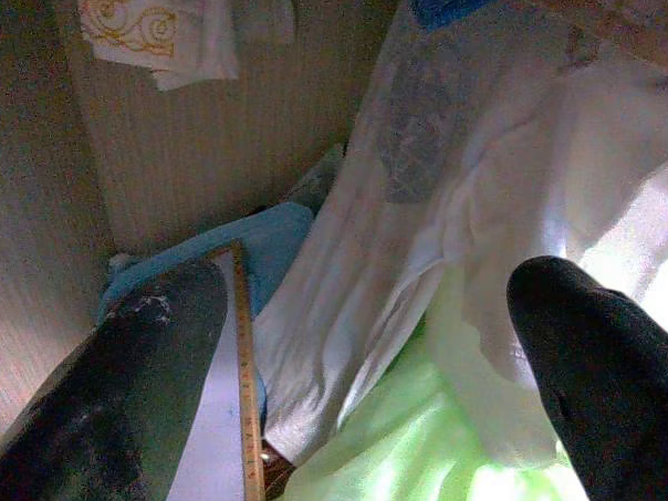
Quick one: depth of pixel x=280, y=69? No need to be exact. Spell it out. Four hundred sixty-seven millimetres.
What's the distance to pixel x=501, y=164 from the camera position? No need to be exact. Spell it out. Two hundred twenty-eight millimetres.
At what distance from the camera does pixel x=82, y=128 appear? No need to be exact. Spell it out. Four hundred eighty-three millimetres.
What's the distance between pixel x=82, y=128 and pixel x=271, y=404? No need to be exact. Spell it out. Three hundred fifty millimetres.
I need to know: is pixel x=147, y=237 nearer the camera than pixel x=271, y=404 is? No.
